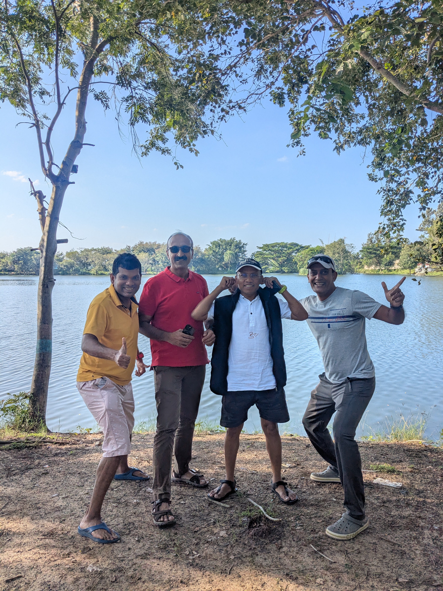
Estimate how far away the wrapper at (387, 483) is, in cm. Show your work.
Opposite edges: (373, 479), (401, 486)
Actual size ≈ 20.2 cm
Size in the image = √((401 - 373)² + (486 - 479)²) = 29 px
Focal length ≈ 460 px
Distance = focal length × actual size / size in the image = 460 × 20.2 / 29 = 320.4 cm
